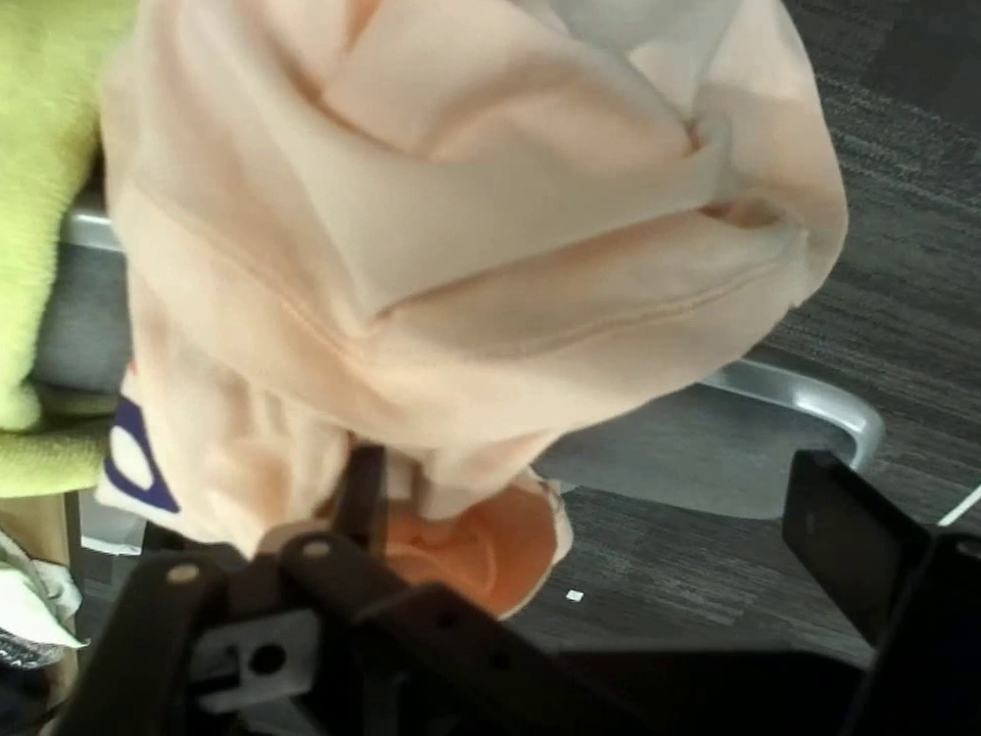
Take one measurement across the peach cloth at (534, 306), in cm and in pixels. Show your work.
Actual size ≈ 13.8 cm
Endpoints: (131, 306), (793, 306)
Size in pixels = 793 - 131 = 662 px
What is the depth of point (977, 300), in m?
1.272
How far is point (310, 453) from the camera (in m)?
0.147
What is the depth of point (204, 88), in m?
0.136
